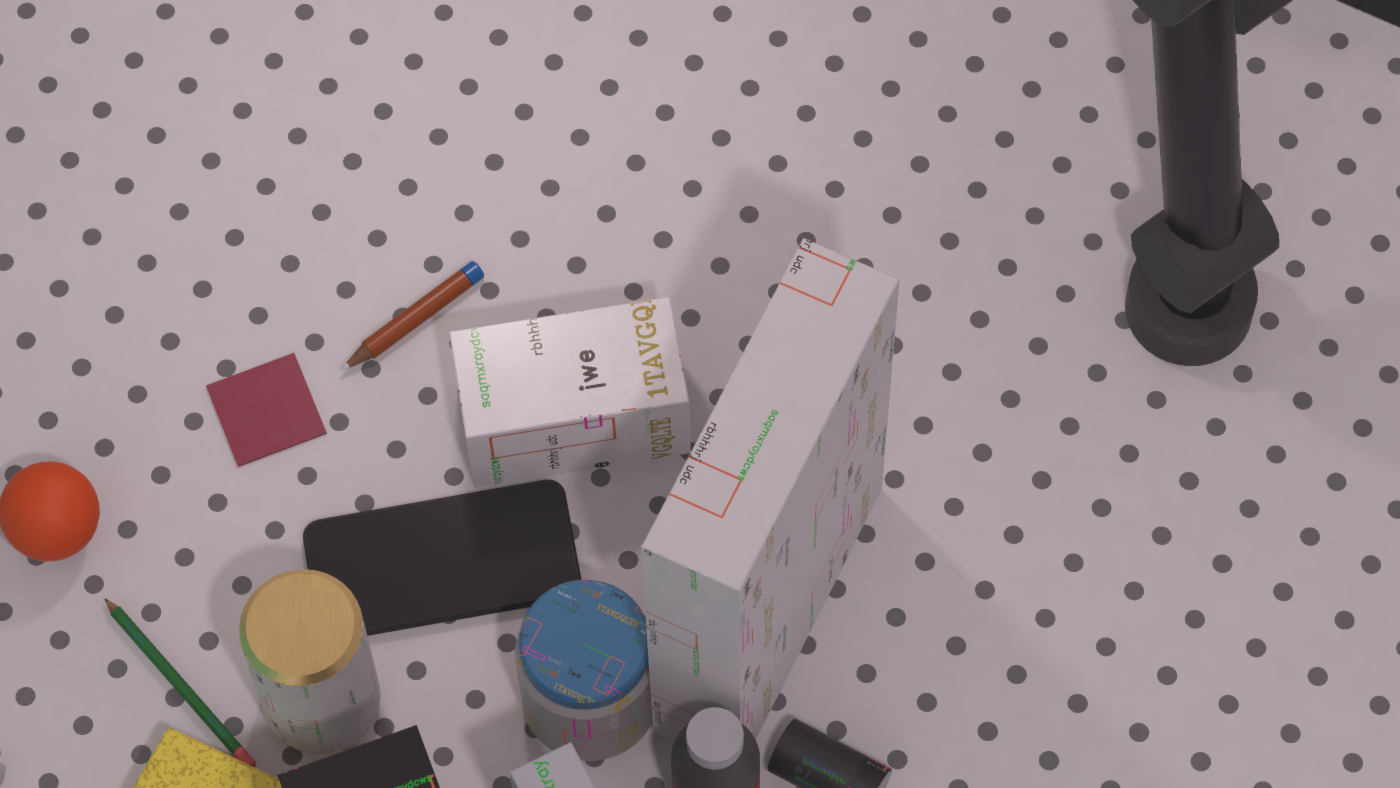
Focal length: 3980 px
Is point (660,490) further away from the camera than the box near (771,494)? Yep.
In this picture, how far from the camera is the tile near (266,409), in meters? 2.30 m.
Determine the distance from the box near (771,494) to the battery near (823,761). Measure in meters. 0.26 m.
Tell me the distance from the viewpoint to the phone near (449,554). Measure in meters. 2.26 m.
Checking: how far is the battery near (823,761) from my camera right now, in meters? 2.18 m.
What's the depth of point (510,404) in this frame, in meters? 2.22 m.
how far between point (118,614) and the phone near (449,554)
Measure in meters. 0.19 m.
